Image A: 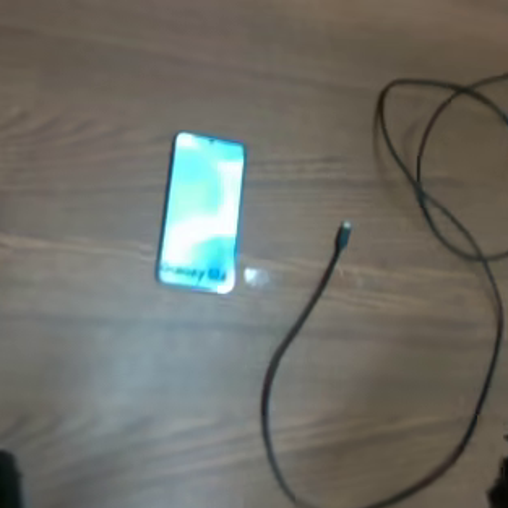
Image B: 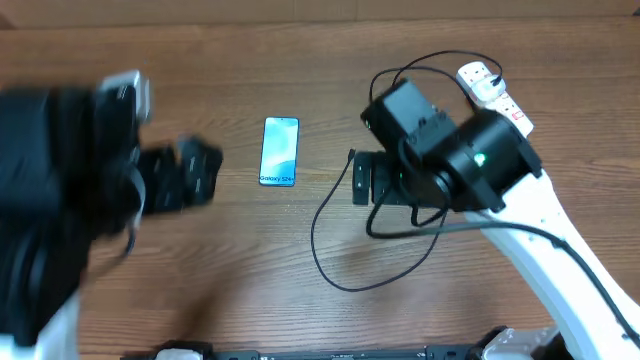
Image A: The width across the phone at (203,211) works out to 7.4 cm.
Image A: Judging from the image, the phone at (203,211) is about 15.9 cm long.
